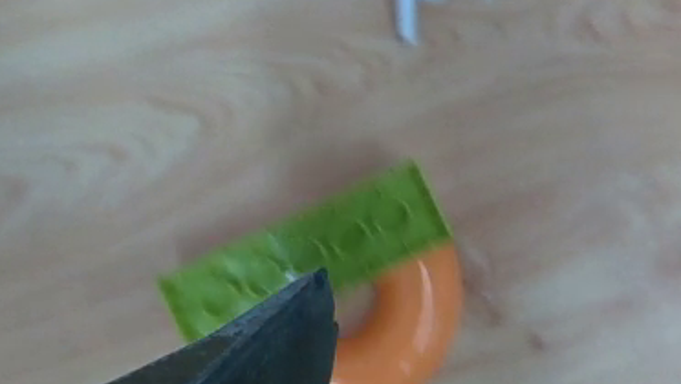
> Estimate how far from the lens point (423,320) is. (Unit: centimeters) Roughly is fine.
I'd say 29 cm.
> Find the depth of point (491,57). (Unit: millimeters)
About 311 mm.
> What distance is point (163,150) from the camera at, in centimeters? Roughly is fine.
32 cm, roughly.
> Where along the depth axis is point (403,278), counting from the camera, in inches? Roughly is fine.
Estimated at 12 in.
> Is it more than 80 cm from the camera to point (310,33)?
No
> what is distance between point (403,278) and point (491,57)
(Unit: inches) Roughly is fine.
Close to 4 in.
